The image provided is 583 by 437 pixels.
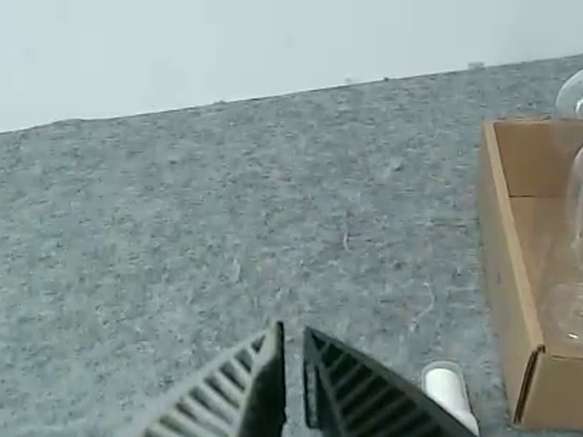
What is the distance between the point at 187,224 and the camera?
33.7cm

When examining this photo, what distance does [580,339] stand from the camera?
0.256 meters

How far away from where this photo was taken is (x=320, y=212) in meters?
0.333

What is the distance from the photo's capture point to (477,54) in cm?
43.9

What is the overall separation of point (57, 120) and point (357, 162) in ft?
0.669

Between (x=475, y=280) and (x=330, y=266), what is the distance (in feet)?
0.221

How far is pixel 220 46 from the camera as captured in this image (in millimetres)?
422

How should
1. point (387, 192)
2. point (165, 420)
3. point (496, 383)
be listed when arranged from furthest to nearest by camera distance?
point (387, 192) > point (496, 383) > point (165, 420)

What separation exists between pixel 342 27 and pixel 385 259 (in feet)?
0.614

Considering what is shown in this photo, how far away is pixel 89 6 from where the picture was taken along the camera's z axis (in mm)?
403

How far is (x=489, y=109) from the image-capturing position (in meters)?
0.388

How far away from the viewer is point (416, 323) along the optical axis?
27.2 centimetres

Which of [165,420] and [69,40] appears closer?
[165,420]

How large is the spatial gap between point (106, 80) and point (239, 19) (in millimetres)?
95

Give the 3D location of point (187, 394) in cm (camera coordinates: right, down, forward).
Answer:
(-1.6, 2.8, 10.4)

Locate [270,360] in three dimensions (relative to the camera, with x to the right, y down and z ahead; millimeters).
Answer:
(-4, 26, 116)

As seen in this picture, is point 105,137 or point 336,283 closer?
point 336,283

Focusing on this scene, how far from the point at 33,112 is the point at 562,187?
32.9cm

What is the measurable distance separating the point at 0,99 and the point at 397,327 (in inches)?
12.06

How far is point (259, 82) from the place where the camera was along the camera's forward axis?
0.435m

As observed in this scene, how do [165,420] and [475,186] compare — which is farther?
[475,186]

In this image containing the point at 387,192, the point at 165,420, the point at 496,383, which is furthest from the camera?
the point at 387,192

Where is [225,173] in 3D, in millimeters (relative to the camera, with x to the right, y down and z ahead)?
(-37, -25, 366)
